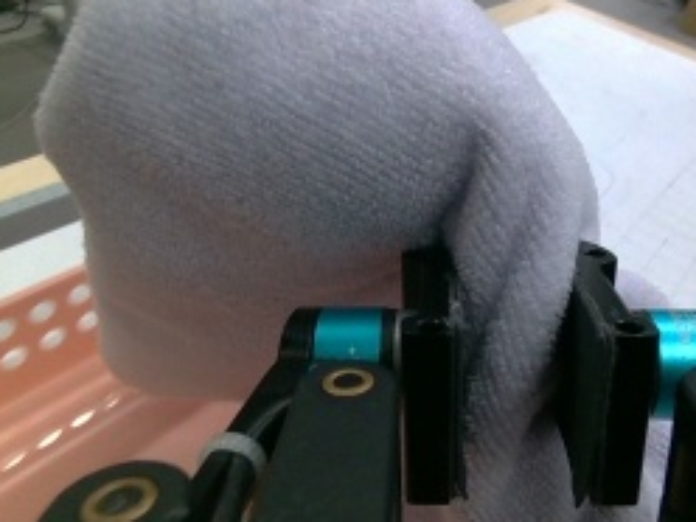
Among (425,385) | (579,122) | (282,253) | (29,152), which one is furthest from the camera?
(29,152)

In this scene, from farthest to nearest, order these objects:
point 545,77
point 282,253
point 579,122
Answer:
point 545,77 > point 579,122 > point 282,253

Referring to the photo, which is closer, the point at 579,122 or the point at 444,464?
the point at 444,464

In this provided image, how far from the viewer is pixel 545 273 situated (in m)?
0.086

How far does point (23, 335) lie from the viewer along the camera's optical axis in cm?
26.5

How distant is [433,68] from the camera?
8.5 cm

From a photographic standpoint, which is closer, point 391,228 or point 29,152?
point 391,228

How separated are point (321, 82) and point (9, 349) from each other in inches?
8.91

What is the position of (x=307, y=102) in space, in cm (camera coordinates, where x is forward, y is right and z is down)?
(9.5, -0.6, -2.4)

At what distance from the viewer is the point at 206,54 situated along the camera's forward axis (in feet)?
0.295

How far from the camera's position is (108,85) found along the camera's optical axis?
0.094 metres

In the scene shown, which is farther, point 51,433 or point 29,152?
point 29,152

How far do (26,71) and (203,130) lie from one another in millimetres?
1950

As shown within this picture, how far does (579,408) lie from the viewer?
0.081 metres

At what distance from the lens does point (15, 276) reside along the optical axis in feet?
1.094

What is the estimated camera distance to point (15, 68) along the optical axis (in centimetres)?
178.8

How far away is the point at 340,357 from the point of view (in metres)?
0.081

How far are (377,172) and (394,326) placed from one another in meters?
0.023

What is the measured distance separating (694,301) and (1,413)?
1.197ft

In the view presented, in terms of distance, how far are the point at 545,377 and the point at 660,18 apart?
130.50 inches

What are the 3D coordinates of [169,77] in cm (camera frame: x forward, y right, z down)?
(9.1, -2.5, -2.6)

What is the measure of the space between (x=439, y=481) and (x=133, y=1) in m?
0.080

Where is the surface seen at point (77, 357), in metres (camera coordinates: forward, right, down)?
(0.284, -0.115, 0.042)
